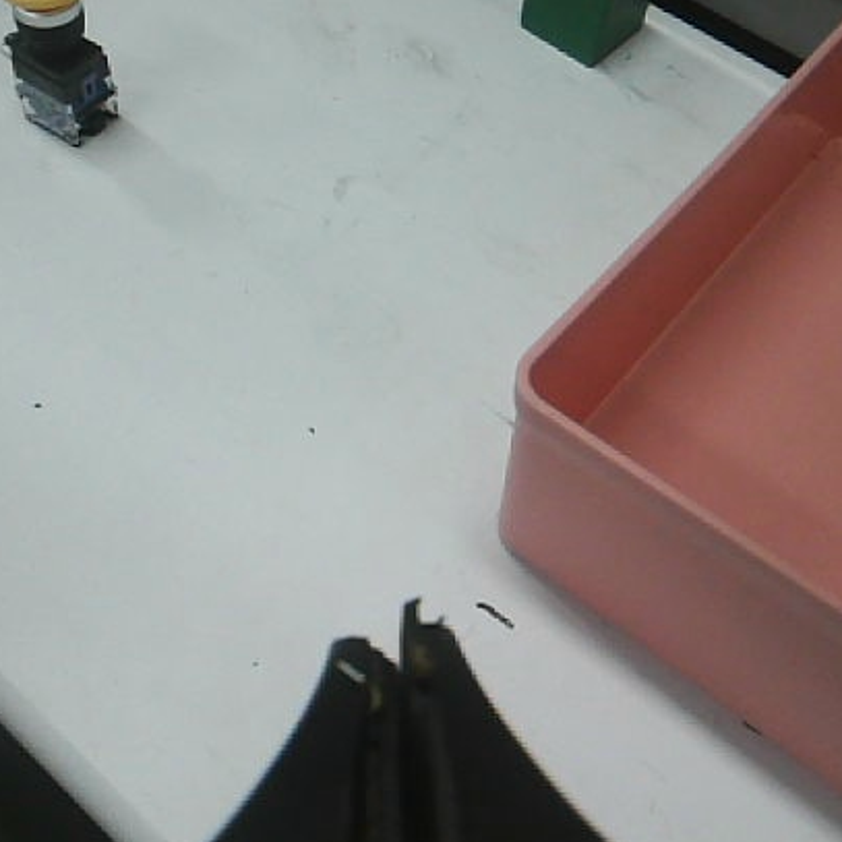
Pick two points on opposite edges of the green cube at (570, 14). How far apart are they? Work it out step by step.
True size ≈ 6.2 cm
Edges: (522, 14), (644, 14)
Apparent size = 644 − 522 = 122 px
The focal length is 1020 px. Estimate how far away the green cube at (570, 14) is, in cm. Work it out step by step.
Depth = focal length × true size / apparent size = 1020 × 6.2 / 122 = 51.8 cm
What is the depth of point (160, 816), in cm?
32.3
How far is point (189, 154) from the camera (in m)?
0.478
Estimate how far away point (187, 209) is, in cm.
46.0
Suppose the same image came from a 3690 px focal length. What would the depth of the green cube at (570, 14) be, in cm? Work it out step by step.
Depth = focal length × true size / apparent size = 3690 × 6.2 / 122 = 187.5 cm
